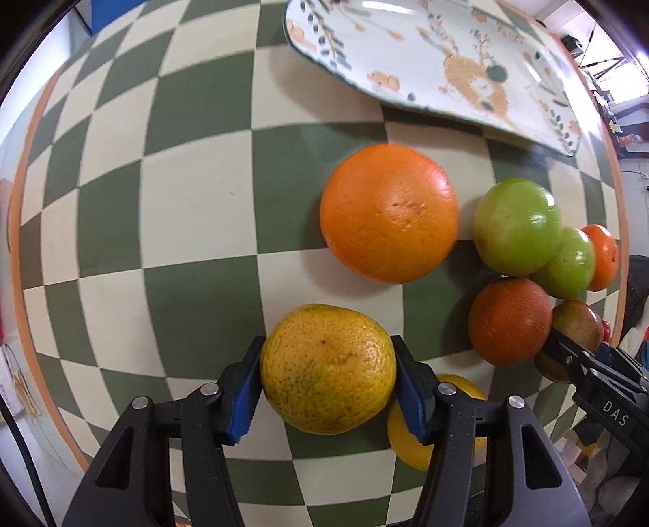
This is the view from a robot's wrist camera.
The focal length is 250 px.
Compared with the spot at pixel (330, 413), the green-and-cream checked cloth at pixel (195, 227) is farther from the lens by 57 mm.
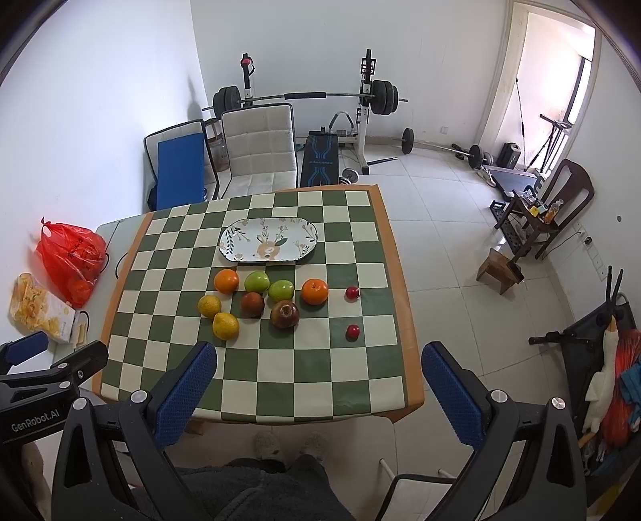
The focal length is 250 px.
Compared with the green-and-cream checked tablecloth at pixel (281, 381), the oval plate at pixel (267, 239) is farther from the lens by 201 mm.
